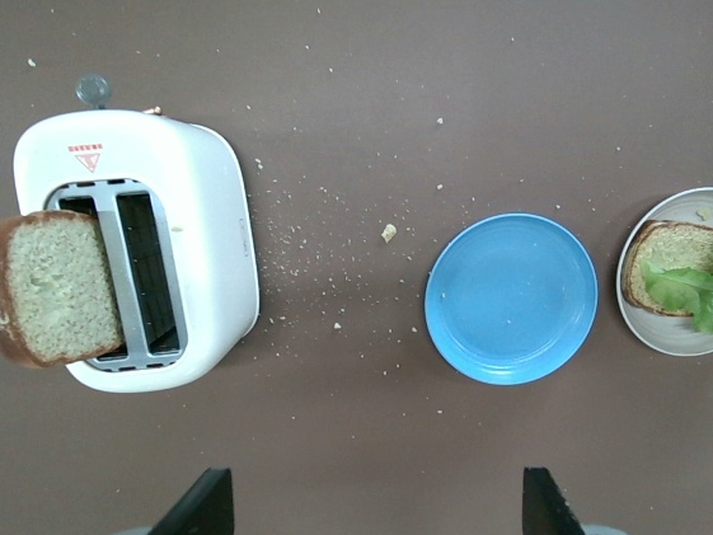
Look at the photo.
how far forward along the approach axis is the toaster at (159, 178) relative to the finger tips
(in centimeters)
21.3 cm ahead.
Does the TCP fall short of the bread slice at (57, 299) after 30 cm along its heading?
No.
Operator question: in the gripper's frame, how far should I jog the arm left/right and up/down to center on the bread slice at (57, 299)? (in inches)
The gripper should go 9.1 in to the left and 1.7 in up.
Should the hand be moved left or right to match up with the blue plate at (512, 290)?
Easy: right.
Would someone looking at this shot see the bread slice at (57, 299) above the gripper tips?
Yes.
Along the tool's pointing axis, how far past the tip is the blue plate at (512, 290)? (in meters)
Close to 0.409 m.
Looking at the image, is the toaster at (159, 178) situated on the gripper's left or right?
Confirmed: left.
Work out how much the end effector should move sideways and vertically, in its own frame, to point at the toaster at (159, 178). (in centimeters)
To center the toaster at (159, 178) on the tool axis, the gripper moves 17.8 cm to the left and 12.9 cm up.
